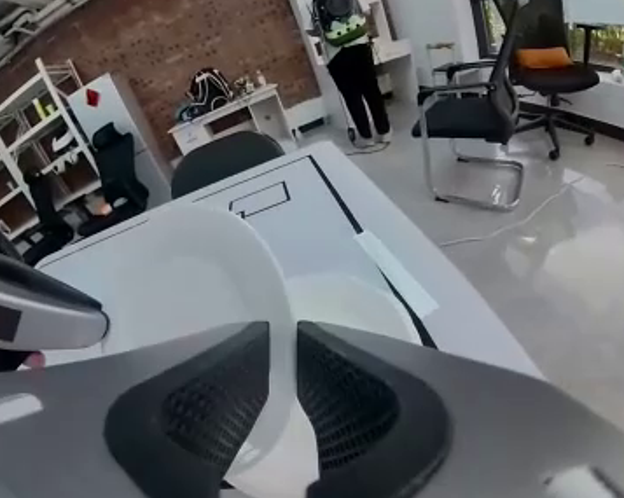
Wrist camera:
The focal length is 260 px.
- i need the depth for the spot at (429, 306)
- 0.19 m or so.
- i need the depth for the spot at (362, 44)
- 1.74 m or so.
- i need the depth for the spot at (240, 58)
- 2.37 m or so.
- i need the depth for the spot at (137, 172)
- 2.24 m or so.
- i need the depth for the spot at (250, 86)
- 2.21 m or so.
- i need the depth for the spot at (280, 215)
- 0.34 m or so.
